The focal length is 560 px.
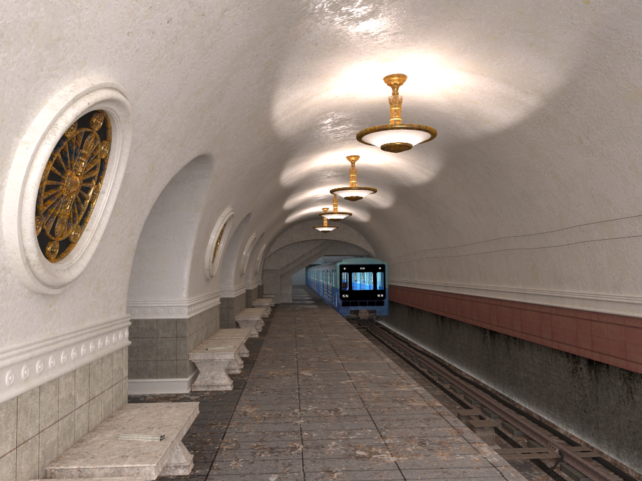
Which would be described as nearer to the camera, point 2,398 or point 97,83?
point 2,398

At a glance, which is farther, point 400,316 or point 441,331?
point 400,316

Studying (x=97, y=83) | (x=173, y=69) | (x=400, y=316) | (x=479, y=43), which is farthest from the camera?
(x=400, y=316)

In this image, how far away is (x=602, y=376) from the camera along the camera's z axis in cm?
773

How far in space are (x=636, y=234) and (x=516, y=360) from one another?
4.74 m

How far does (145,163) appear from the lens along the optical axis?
14.0 feet

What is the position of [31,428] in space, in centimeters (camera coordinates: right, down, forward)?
(-153, 100, 294)

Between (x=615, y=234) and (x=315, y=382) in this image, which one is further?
(x=315, y=382)

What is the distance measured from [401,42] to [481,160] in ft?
12.6

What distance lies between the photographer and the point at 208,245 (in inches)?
334

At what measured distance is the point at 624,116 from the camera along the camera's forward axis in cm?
572

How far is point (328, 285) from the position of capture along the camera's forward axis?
27.8 metres

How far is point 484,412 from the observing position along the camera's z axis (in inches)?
393

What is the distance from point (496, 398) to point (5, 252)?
1023 centimetres

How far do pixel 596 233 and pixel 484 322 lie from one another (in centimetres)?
511

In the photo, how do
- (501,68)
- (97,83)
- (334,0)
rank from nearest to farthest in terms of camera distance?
(97,83) → (334,0) → (501,68)

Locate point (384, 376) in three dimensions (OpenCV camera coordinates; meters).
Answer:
(0.94, 2.02, 8.25)

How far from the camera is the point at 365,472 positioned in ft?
14.2

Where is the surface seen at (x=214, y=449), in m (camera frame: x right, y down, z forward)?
(-0.95, 1.86, 4.96)

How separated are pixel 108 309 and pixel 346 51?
11.6ft

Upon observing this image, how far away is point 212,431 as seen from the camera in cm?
550

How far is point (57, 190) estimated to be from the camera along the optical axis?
295 centimetres

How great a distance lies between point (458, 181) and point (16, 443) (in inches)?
368
